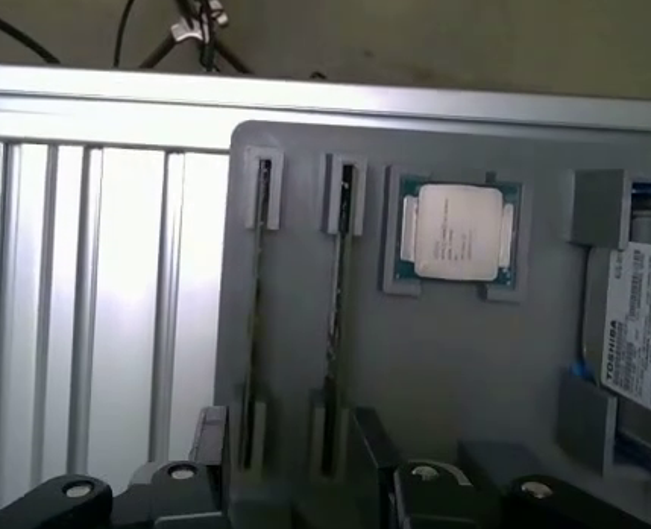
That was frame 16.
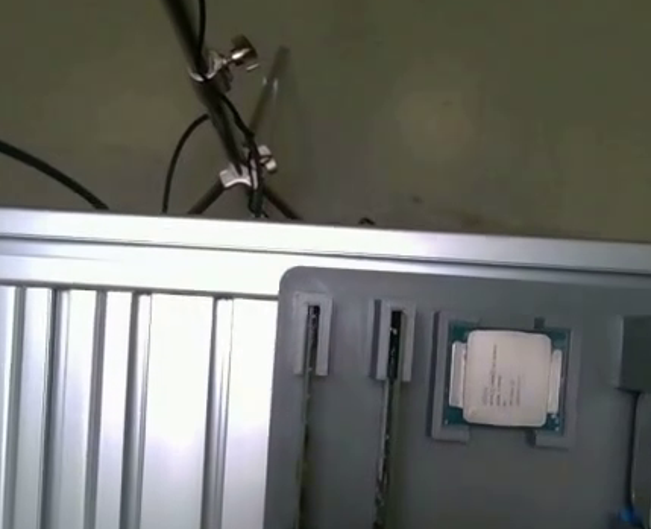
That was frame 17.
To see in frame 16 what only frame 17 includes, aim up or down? Up.
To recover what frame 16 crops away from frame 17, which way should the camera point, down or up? Up.
